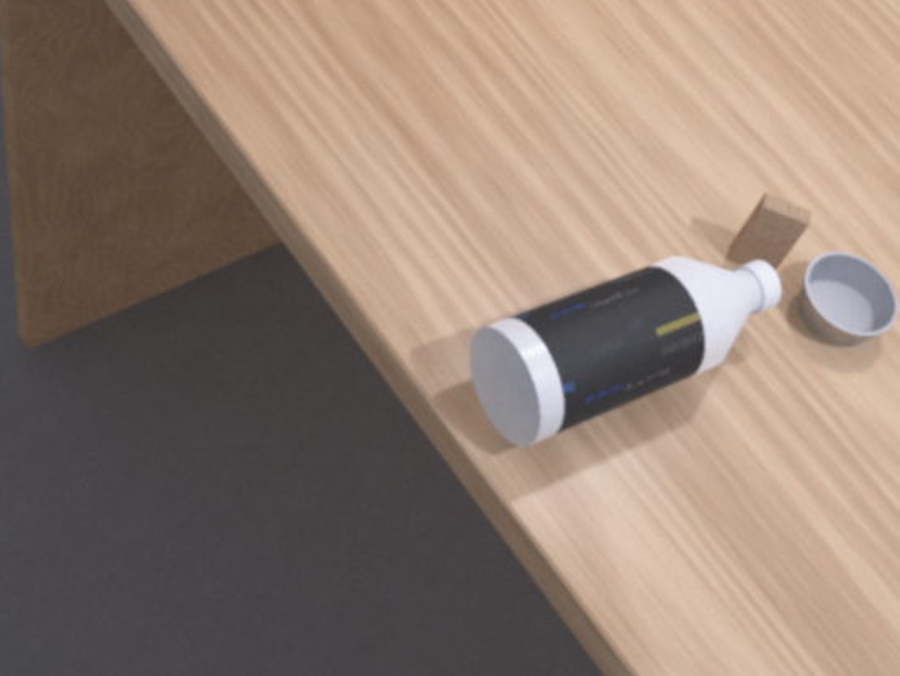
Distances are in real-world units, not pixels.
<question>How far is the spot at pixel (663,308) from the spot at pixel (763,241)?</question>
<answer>13.4 cm</answer>
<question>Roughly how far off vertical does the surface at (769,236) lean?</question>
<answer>0°</answer>
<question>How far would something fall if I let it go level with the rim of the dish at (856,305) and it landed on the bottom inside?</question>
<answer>1.9 cm</answer>
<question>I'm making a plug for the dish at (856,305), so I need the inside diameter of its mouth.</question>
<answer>5.9 cm</answer>
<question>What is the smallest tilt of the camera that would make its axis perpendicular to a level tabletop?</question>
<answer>35°</answer>
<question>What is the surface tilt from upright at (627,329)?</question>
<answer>75°</answer>
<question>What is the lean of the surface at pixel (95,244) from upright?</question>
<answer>0°</answer>
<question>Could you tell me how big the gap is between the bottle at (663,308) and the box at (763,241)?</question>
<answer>2.8 cm</answer>
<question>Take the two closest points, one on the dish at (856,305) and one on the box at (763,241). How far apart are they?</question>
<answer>1.5 cm</answer>
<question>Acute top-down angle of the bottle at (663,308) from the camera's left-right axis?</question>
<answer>30°</answer>
